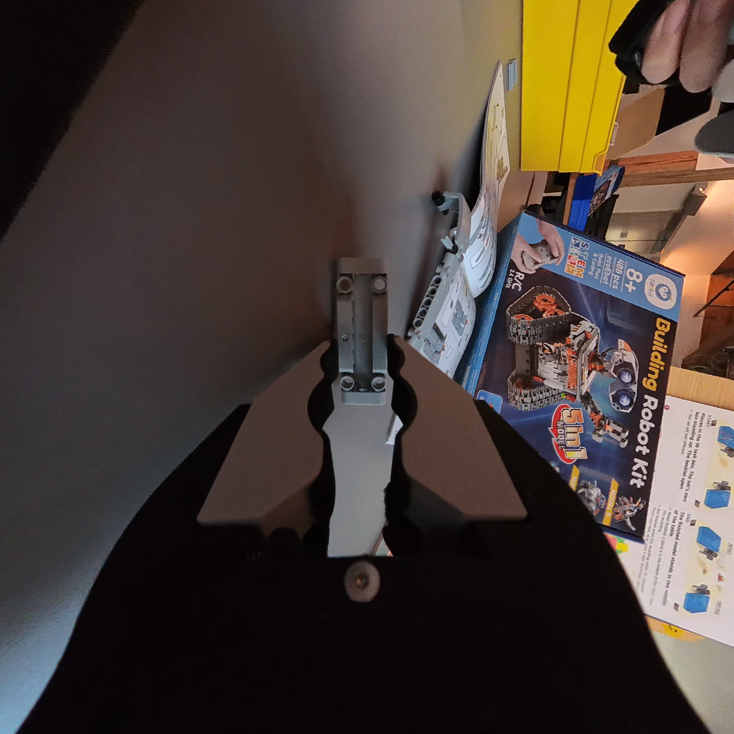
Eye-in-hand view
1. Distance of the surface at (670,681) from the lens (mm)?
43
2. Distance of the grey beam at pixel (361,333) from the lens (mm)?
150
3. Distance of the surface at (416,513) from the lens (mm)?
72
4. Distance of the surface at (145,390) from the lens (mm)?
87
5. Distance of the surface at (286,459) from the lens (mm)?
76
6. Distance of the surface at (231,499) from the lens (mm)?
67
